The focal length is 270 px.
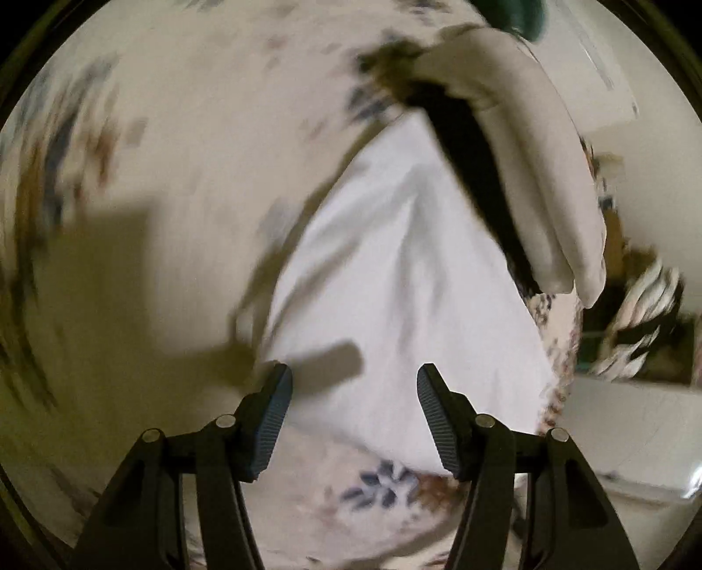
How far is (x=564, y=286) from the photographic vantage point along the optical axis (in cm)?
27.0

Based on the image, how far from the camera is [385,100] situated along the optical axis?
0.642 ft

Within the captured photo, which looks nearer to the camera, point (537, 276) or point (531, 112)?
point (531, 112)

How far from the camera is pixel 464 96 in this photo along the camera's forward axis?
7.09 inches

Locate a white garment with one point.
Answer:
(395, 285)

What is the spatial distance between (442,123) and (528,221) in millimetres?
134

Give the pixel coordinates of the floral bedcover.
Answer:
[197,175]

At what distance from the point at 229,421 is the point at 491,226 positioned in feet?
0.915

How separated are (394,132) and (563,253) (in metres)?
0.229

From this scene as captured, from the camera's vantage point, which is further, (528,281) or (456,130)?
(528,281)

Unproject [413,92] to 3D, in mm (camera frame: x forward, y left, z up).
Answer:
(198, -58, 197)

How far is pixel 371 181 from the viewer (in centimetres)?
17.3

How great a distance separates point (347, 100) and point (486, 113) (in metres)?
0.126

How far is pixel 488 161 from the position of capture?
0.216 m

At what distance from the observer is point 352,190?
167 millimetres

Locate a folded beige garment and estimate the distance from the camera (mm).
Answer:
[539, 175], 187 mm

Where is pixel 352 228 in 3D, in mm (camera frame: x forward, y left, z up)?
(167, 0, 44)

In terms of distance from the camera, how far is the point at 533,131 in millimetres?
159

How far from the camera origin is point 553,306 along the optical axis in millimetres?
341

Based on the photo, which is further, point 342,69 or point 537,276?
point 537,276
